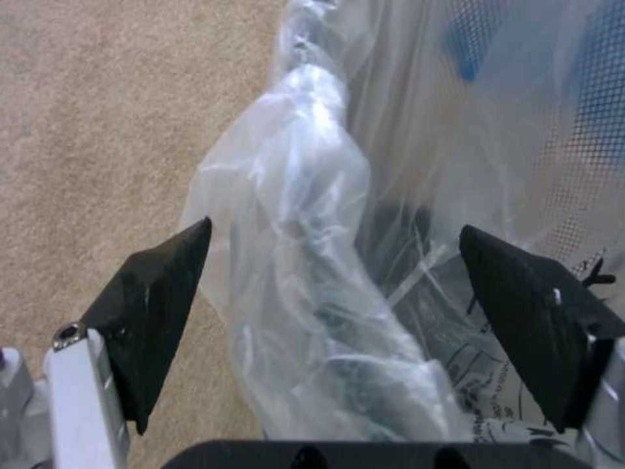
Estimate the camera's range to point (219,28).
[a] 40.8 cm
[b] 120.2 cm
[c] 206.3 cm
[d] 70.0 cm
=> a
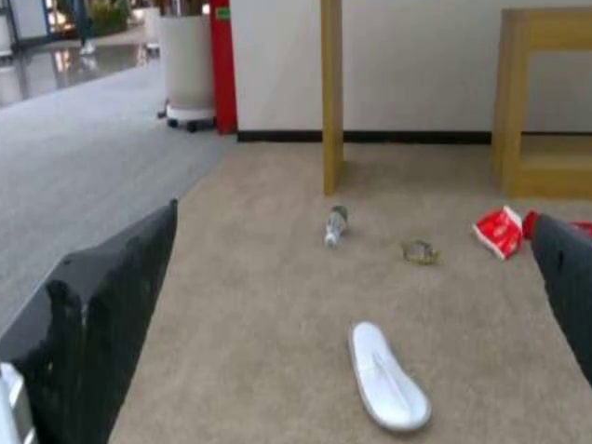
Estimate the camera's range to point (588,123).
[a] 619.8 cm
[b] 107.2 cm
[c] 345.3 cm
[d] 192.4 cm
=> d
